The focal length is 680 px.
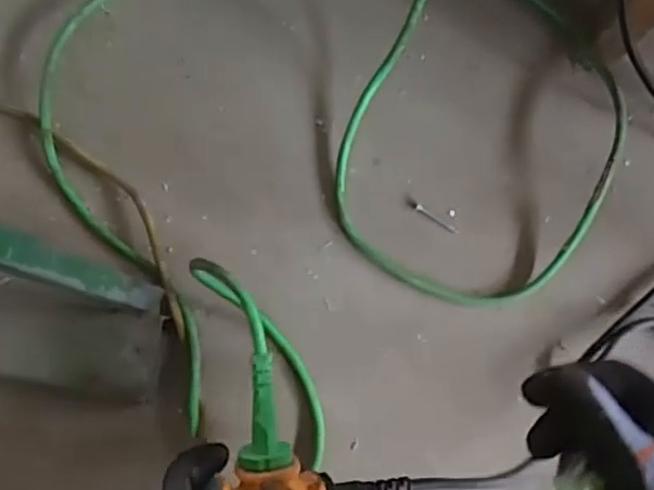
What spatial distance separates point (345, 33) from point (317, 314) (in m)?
0.24

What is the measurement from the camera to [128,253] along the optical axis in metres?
0.53

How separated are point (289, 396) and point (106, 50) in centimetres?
31.4

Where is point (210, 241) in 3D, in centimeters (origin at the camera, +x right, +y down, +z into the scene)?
(-9.0, -0.3, 53.0)

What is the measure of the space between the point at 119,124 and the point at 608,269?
40.1cm

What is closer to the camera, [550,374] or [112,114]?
[550,374]

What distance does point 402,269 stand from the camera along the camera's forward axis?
521mm

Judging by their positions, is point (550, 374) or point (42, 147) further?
point (42, 147)

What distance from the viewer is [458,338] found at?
51.5cm

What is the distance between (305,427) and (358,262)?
0.13 meters

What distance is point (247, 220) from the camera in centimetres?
53.9

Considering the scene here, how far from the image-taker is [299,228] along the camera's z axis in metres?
0.54

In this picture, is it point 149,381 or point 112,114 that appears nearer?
point 149,381

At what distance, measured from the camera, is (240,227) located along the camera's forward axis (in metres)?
0.54

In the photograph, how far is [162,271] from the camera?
50.6 cm

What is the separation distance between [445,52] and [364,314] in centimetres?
23.4

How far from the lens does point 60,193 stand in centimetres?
53.3

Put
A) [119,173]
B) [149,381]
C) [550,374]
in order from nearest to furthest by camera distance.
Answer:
[550,374] < [149,381] < [119,173]

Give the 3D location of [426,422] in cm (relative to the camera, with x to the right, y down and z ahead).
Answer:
(7.3, 13.0, 50.2)

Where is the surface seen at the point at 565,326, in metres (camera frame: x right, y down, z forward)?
(0.182, 0.063, 0.522)

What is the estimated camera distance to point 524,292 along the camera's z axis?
0.52 metres

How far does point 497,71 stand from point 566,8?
0.271 ft

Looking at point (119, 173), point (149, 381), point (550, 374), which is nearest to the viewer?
point (550, 374)
